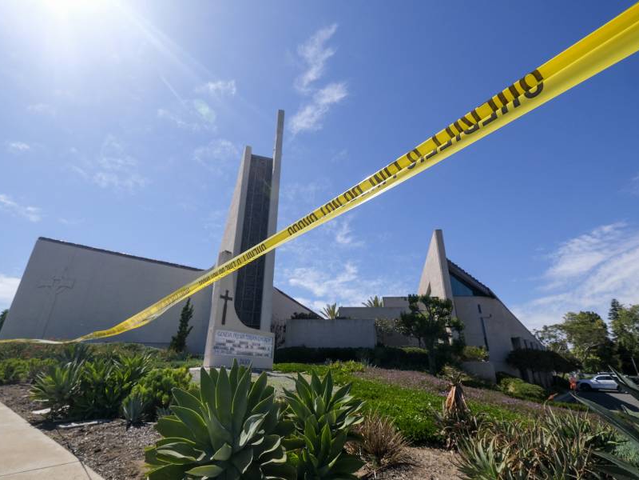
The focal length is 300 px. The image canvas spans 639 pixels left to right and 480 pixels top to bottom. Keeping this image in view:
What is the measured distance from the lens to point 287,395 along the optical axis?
3.30m

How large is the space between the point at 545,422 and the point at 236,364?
4516 millimetres

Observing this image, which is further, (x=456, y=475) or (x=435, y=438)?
(x=435, y=438)

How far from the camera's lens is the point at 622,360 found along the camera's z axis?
42.2m

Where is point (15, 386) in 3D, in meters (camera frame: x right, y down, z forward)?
(-7.81, 3.74, 7.48)

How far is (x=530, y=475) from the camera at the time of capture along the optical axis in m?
2.85

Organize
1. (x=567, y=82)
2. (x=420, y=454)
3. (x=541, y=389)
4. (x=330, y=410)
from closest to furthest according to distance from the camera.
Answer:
(x=567, y=82) → (x=330, y=410) → (x=420, y=454) → (x=541, y=389)

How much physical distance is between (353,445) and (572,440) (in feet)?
8.61

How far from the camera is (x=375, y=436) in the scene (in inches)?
148

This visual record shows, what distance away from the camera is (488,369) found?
1841 centimetres

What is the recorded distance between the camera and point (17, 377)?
8.05m

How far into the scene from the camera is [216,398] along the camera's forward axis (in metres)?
2.51

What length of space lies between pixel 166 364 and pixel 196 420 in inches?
393

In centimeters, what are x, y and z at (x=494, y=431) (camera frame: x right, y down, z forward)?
(232, 255, 405)

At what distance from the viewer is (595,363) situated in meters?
40.6

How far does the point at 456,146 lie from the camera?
286 cm

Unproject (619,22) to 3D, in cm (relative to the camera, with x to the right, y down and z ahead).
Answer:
(201, -145, 205)

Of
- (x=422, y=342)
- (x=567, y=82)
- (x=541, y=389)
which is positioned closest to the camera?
(x=567, y=82)

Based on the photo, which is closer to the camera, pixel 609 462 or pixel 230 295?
pixel 609 462

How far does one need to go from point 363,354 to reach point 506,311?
15.9 m

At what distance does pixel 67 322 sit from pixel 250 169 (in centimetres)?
1663

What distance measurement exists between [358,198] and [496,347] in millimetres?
25294

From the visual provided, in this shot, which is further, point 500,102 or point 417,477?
point 417,477
